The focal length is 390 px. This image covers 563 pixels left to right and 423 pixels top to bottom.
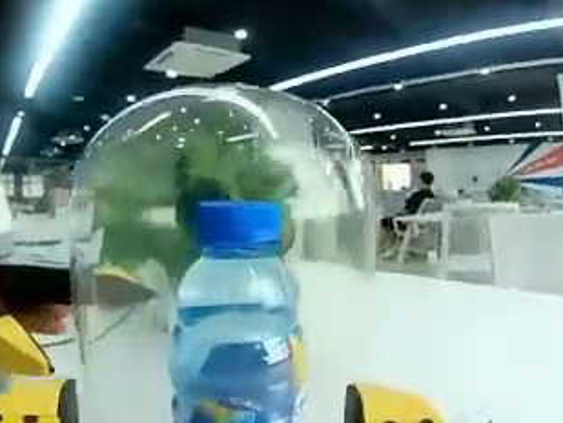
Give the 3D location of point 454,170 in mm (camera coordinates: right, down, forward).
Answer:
(2589, -578, 5314)

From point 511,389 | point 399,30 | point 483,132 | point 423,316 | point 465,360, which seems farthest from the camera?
point 483,132

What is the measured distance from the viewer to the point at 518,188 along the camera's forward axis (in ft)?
10.196

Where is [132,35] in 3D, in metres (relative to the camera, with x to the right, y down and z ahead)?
(-1.473, -1.812, 3.437)

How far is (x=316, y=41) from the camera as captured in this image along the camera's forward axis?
12.444 feet

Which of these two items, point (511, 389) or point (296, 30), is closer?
point (511, 389)

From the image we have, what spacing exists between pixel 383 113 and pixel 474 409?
5.807 m

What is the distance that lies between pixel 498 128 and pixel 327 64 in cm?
299.1

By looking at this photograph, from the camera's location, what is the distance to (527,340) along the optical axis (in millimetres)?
499

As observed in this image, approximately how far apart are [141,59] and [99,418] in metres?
4.317

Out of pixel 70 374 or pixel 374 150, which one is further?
pixel 374 150

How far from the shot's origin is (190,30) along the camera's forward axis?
11.430 feet

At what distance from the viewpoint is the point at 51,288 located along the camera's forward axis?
0.834 feet

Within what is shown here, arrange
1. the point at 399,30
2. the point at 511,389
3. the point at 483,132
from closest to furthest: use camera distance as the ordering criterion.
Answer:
the point at 511,389 < the point at 399,30 < the point at 483,132

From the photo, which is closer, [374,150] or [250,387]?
[250,387]

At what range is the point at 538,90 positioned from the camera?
4.493m

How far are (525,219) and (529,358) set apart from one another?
0.854 metres

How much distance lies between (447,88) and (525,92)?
52.39 inches

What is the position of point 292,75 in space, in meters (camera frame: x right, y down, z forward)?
(0.170, -1.668, 4.578)

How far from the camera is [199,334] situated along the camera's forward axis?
0.166m

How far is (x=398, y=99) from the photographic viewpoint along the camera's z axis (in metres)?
5.251

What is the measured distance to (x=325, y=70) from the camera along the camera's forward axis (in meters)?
4.410

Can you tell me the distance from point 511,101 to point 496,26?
6.837 ft
